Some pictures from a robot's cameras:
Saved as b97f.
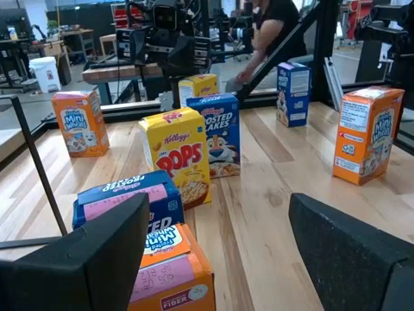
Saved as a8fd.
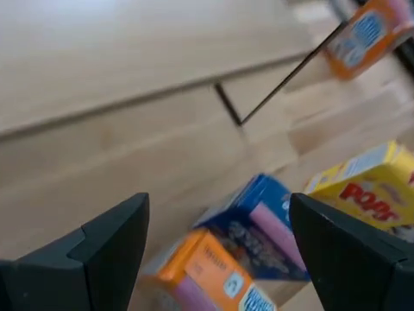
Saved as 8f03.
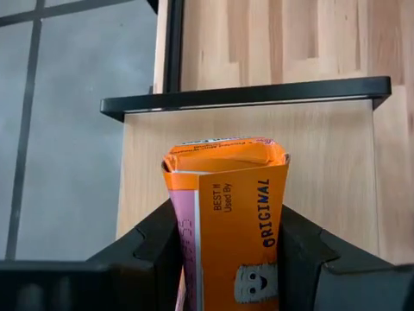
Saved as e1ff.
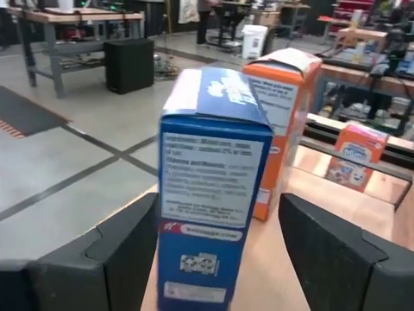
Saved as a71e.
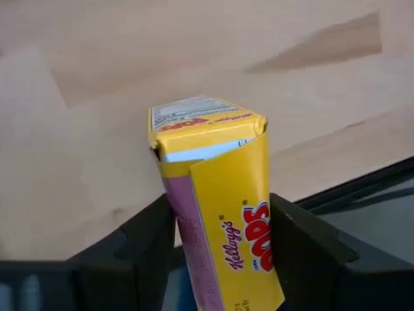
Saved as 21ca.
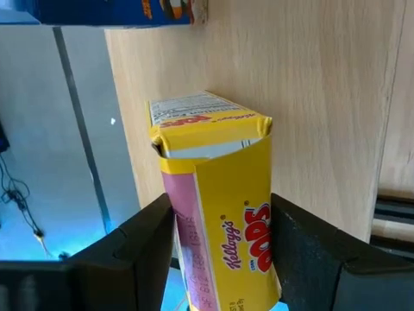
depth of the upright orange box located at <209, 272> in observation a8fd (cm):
16.5
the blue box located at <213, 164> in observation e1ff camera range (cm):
11.0
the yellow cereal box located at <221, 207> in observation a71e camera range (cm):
8.6
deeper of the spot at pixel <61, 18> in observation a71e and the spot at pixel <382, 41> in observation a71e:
spot at pixel <382, 41> in observation a71e
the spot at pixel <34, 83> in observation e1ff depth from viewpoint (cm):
340.0
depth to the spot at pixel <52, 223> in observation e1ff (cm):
152.2
